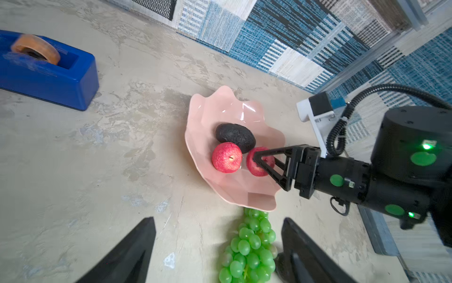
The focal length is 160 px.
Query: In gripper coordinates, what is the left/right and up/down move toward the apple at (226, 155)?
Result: 0.019 m to the right and 0.070 m down
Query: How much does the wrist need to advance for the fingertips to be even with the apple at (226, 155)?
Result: ~0.182 m
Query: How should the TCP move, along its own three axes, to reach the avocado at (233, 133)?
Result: 0.035 m to the right, 0.051 m down and 0.230 m forward
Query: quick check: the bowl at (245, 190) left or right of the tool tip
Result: Right
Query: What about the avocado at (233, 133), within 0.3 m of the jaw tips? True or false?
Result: True
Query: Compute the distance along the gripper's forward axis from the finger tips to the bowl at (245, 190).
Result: ~0.172 m
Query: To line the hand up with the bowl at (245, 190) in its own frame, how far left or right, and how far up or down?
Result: 0.058 m to the right and 0.140 m down
